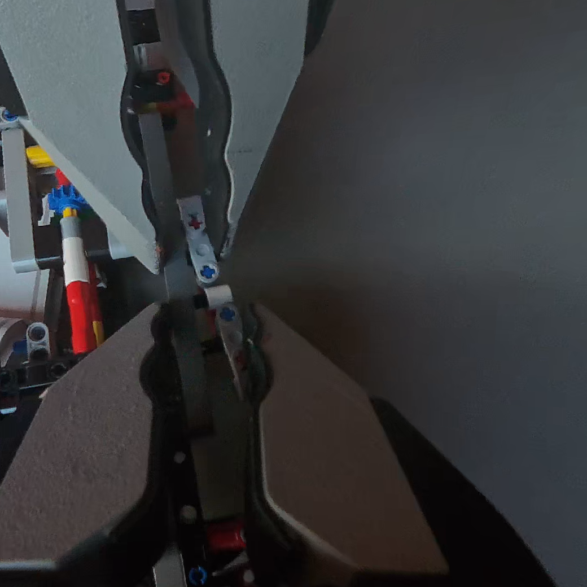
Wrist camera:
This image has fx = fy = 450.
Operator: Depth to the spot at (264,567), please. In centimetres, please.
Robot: 7.2 cm
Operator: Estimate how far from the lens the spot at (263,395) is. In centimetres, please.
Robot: 9.7 cm
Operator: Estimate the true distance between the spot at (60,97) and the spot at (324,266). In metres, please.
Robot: 0.120 m
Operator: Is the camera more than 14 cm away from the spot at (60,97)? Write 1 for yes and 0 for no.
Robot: 0
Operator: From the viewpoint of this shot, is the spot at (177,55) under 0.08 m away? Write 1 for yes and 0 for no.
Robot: 0
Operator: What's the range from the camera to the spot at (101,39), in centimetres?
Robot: 9.3 cm
